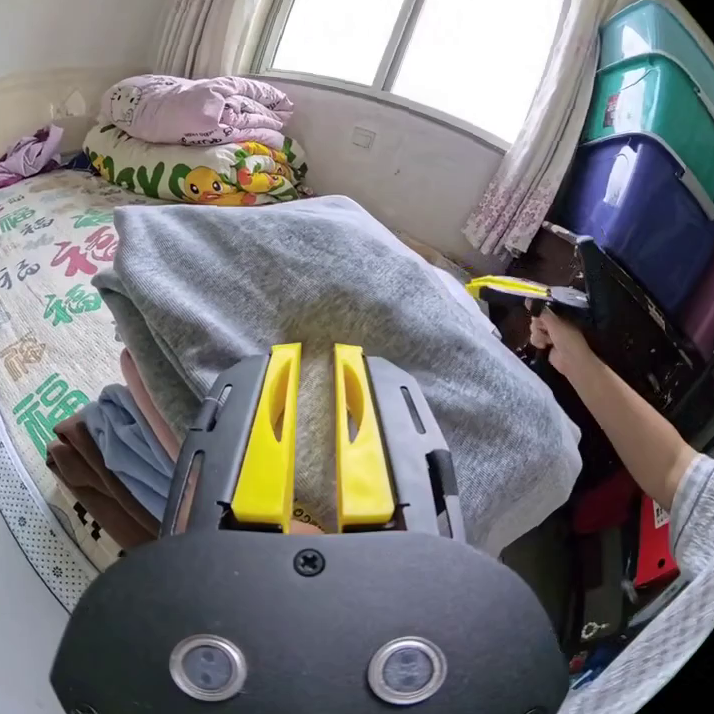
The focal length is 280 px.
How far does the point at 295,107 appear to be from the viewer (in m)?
1.09

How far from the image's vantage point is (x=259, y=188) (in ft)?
3.02

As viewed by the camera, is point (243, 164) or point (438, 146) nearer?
point (243, 164)

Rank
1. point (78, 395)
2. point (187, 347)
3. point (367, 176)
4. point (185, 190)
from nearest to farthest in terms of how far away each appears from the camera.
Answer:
point (187, 347) → point (78, 395) → point (185, 190) → point (367, 176)

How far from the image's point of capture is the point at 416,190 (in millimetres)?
1202

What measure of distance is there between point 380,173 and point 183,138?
2.976ft

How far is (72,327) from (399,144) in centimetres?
142.5

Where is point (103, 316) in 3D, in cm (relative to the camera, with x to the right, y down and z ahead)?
(-40.5, -6.1, 33.1)

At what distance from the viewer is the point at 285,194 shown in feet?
3.54

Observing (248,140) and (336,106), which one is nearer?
(248,140)

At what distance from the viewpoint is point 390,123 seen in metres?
1.06

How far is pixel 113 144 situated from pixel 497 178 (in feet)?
5.66

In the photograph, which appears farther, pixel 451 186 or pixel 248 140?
pixel 451 186

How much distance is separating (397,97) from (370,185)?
480 mm

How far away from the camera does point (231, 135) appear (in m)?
0.71

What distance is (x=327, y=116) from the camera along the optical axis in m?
1.10

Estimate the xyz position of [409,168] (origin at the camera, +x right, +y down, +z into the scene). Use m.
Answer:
(0.276, -0.886, 1.155)

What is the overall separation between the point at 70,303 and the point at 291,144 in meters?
1.22

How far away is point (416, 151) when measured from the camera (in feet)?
3.62

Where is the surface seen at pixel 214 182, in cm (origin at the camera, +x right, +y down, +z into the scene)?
(-46.5, -58.8, 75.1)

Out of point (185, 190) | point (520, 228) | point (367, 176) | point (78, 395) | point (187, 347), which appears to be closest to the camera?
point (187, 347)

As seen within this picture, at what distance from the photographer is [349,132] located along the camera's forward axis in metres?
1.12

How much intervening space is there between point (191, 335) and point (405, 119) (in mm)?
1465
